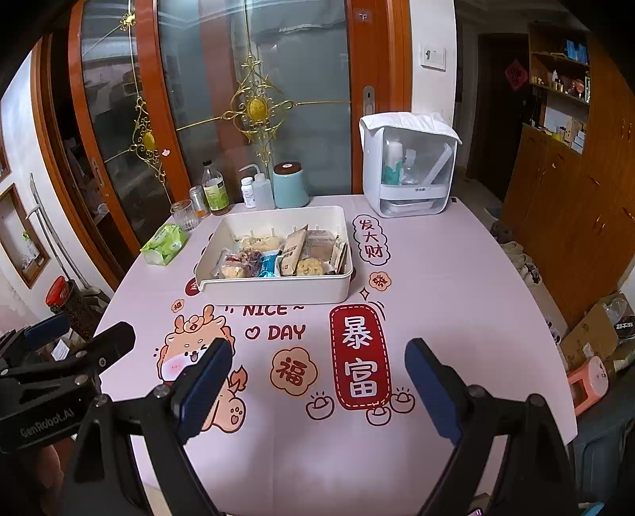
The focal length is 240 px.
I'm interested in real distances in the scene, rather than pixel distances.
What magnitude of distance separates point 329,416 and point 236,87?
0.866 meters

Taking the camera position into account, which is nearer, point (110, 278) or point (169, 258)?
point (169, 258)

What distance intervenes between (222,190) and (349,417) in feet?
2.384

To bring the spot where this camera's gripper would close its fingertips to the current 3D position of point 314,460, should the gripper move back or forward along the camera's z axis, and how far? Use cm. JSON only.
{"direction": "forward", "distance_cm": 14.5}

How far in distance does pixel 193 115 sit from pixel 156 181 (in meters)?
0.339

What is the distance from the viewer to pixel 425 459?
254 millimetres

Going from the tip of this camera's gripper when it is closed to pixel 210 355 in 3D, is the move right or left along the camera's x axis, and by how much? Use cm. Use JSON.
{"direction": "left", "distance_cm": 4.8}

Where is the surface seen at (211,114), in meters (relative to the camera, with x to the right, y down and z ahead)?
(-0.346, -0.516, 0.610)

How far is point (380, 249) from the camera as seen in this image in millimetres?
590

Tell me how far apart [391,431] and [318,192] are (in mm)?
770

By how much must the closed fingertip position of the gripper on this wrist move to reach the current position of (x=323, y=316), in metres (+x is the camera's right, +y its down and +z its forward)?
(0.009, 0.046, 0.329)

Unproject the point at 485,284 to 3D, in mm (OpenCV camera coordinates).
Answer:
(402, 26, 482)

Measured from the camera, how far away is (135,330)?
445mm

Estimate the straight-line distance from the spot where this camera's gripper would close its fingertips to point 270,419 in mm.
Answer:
280

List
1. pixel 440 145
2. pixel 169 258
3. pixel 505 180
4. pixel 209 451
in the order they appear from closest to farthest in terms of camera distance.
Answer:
pixel 209 451 < pixel 440 145 < pixel 169 258 < pixel 505 180

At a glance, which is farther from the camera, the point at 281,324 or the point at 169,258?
the point at 169,258

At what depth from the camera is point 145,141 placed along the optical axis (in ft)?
2.131

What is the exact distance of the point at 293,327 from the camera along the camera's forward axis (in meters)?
0.445

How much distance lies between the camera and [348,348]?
0.407 m

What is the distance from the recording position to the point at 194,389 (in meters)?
0.075

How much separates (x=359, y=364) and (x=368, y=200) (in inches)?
20.40

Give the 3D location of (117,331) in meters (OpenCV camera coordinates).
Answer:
(-0.114, 0.033, 0.100)

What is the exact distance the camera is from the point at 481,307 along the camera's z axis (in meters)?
0.438

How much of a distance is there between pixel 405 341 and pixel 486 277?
11.73 inches

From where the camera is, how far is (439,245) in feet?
1.934

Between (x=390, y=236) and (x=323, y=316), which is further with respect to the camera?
(x=390, y=236)

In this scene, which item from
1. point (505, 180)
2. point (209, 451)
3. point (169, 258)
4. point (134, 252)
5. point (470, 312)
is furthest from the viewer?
point (505, 180)
